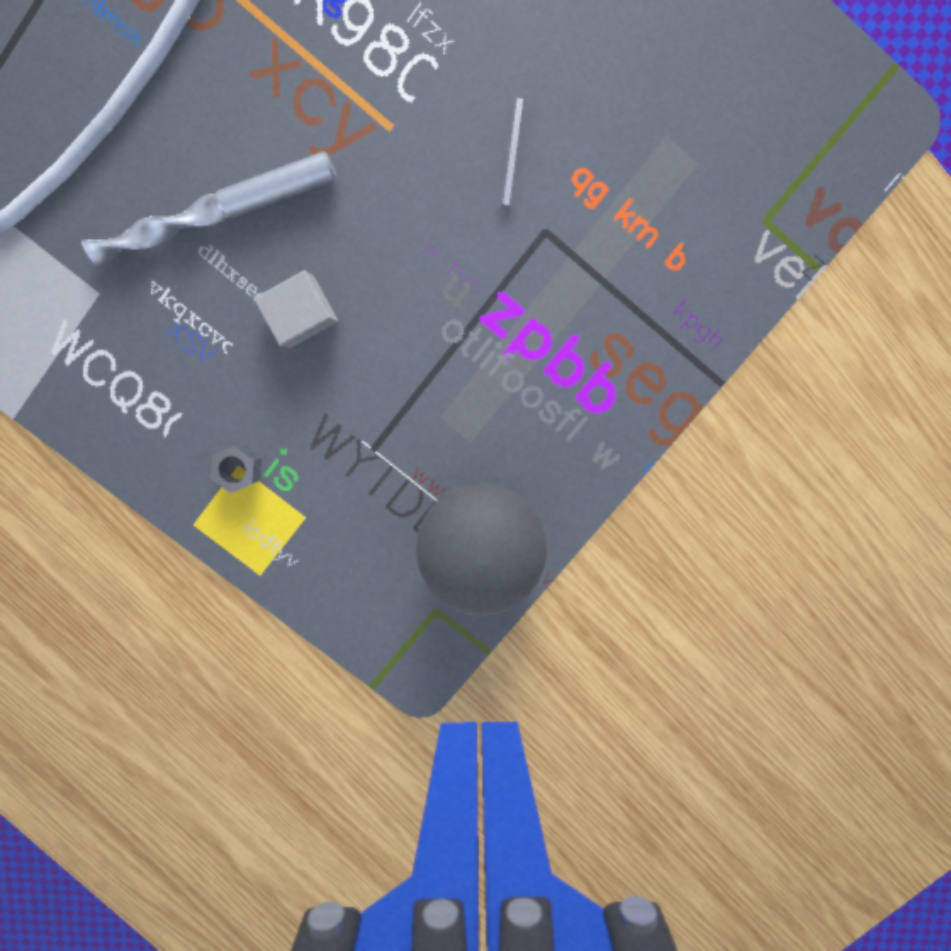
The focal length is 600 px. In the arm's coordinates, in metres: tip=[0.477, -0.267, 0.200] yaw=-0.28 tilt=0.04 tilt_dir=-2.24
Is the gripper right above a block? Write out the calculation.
Block: pixel (296, 309)
Where the gripper would land: (480, 588)
Gap right in the image ≈ -0.077 m
Gap up in the image ≈ 0.113 m
Image right, in the arm's axes = (cos(yaw), sin(yaw)) = (cos(-0.28), sin(-0.28)) = (0.961, -0.276)
Image up, in the arm's axes = (-sin(yaw), cos(yaw)) = (0.276, 0.961)
Move = gap right · image right + gap up · image up = -0.077 · (0.961, -0.276) + 0.113 · (0.276, 0.961) = (-0.043, 0.130) m
Goal = tip + move = (0.477, -0.267) + (-0.043, 0.130) = (0.434, -0.137) m
Distance to move = √((-0.043)² + 0.130²) = 0.137 m
Lined up (within 0.02 m)? 0.137 ≥ 0.02, so no
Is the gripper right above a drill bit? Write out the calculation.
Drill bit: pixel (219, 206)
Where the gripper would land: (480, 588)
Gap right in the image ≈ -0.109 m
Gap up in the image ≈ 0.157 m
Image right, in the arm's axes = (cos(yaw), sin(yaw)) = (cos(-0.28), sin(-0.28)) = (0.961, -0.276)
Image up, in the arm's axes = (-sin(yaw), cos(yaw)) = (0.276, 0.961)
Move = gap right · image right + gap up · image up = -0.109 · (0.961, -0.276) + 0.157 · (0.276, 0.961) = (-0.061, 0.181) m
Goal = tip + move = (0.477, -0.267) + (-0.061, 0.181) = (0.416, -0.086) m
Distance to move = √((-0.061)² + 0.181²) = 0.191 m
Lined up (within 0.02 m)? 0.191 ≥ 0.02, so no
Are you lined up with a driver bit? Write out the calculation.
Driver bit: pixel (513, 151)
Where the gripper would land: (480, 588)
Gap right in the image ≈ 0.017 m
Gap up in the image ≈ 0.179 m
Image right, in the arm's axes = (cos(yaw), sin(yaw)) = (cos(-0.28), sin(-0.28)) = (0.961, -0.276)
Image up, in the arm's axes = (-sin(yaw), cos(yaw)) = (0.276, 0.961)
Move = gap right · image right + gap up · image up = 0.017 · (0.961, -0.276) + 0.179 · (0.276, 0.961) = (0.066, 0.167) m
Goal = tip + move = (0.477, -0.267) + (0.066, 0.167) = (0.543, -0.100) m
Distance to move = √(0.066² + 0.167²) = 0.180 m
Lined up (within 0.02 m)? 0.180 ≥ 0.02, so no
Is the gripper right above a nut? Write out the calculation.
Nut: pixel (223, 472)
Where the gripper would land: (480, 588)
Gap right in the image ≈ -0.120 m
Gap up in the image ≈ 0.040 m
Image right, in the arm's axes = (cos(yaw), sin(yaw)) = (cos(-0.28), sin(-0.28)) = (0.961, -0.276)
Image up, in the arm's axes = (-sin(yaw), cos(yaw)) = (0.276, 0.961)
Move = gap right · image right + gap up · image up = -0.120 · (0.961, -0.276) + 0.040 · (0.276, 0.961) = (-0.104, 0.072) m
Goal = tip + move = (0.477, -0.267) + (-0.104, 0.072) = (0.373, -0.195) m
Distance to move = √((-0.104)² + 0.072²) = 0.126 m
Lined up (within 0.02 m)? 0.126 ≥ 0.02, so no
